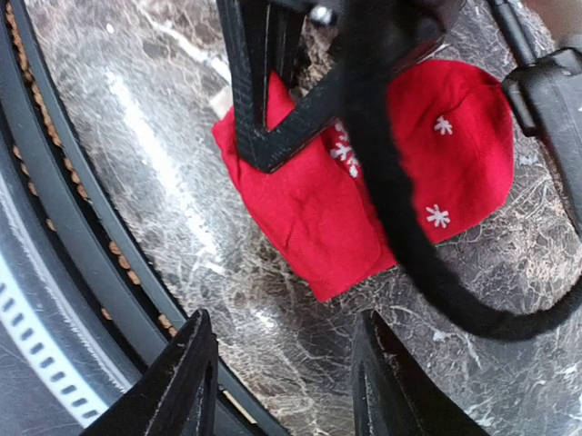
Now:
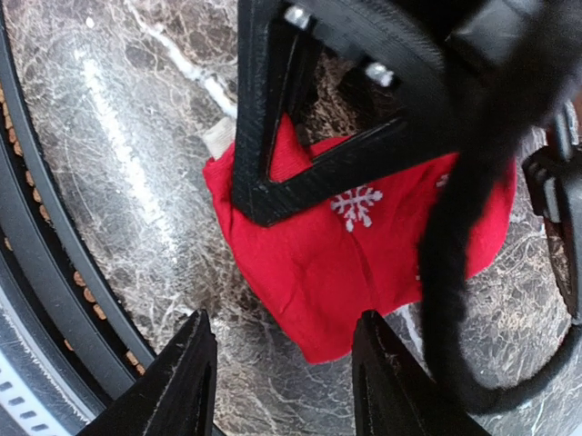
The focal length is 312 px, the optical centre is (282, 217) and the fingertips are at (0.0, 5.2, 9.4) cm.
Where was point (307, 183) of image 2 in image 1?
[292, 123]
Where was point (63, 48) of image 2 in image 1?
[90, 52]
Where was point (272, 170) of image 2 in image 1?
[268, 120]
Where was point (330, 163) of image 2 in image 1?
[305, 100]
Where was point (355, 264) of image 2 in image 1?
[354, 202]
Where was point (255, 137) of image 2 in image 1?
[247, 92]
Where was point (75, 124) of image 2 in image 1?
[106, 111]
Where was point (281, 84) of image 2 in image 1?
[263, 46]
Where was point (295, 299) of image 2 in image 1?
[294, 230]
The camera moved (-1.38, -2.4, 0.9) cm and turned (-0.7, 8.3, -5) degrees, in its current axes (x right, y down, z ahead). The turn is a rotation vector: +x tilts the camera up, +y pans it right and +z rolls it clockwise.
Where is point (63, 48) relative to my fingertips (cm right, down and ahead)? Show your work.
In image 1: (90, 52)
Lens distortion: too large to triangulate
Depth: about 11.2 cm
Right of the camera: about -10.9 cm
Down from the camera: about -8.4 cm
From the fingertips = (right, down, depth) - fingertips = (-10.9, -8.4, 11.2) - (0.0, 5.2, 9.4) = (-10.9, -13.6, 1.8) cm
Would the fingertips close on that exact spot? no
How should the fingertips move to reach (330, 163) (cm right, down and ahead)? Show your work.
In image 1: (305, 100)
Lens distortion: too large to triangulate
Depth: about 8.0 cm
Right of the camera = (x - centre x) * depth / focal length = (330 - 282) * 8.0 / 312 = 1.2 cm
Down from the camera = (y - centre y) * depth / focal length = (163 - 217) * 8.0 / 312 = -1.4 cm
From the fingertips = (right, down, depth) - fingertips = (1.2, -1.4, 8.0) - (0.0, 5.2, 9.4) = (1.2, -6.6, -1.4) cm
Would the fingertips close on that exact spot? no
